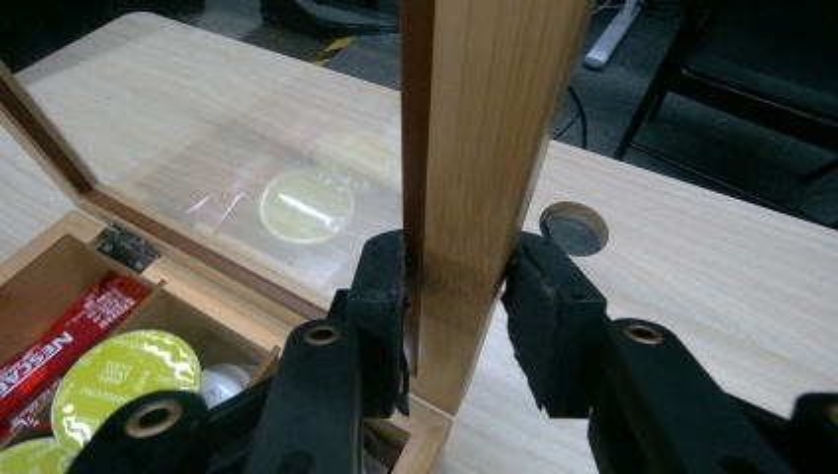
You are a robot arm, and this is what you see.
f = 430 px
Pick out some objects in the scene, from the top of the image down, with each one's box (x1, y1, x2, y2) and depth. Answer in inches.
1. black chair: [615, 0, 838, 160]; 31.1 in
2. red Nescafe stick packet: [0, 273, 152, 427]; 7.8 in

